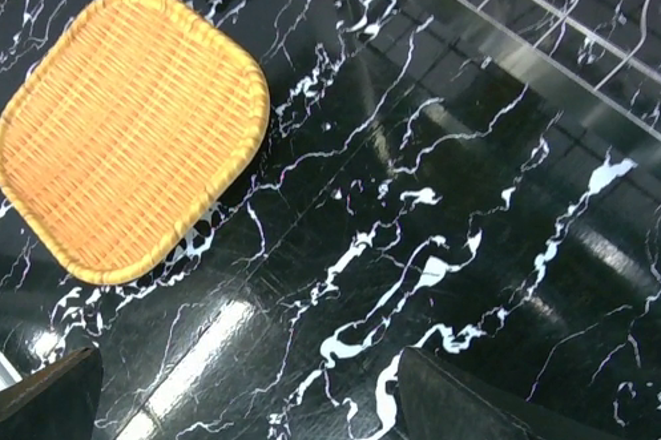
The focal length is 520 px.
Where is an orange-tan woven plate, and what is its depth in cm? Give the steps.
Location: (138, 118)
Opposite edges: (36, 233), (217, 29)
Size in the image = √((217 - 36)² + (233 - 29)²) = 273 px
Physical size ≈ 19.8 cm
Depth = focal length · physical size / size in the image = 520 · 19.8 / 273 = 37.7 cm
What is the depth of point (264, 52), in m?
0.379
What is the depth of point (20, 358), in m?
0.408
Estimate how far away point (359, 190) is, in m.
0.340
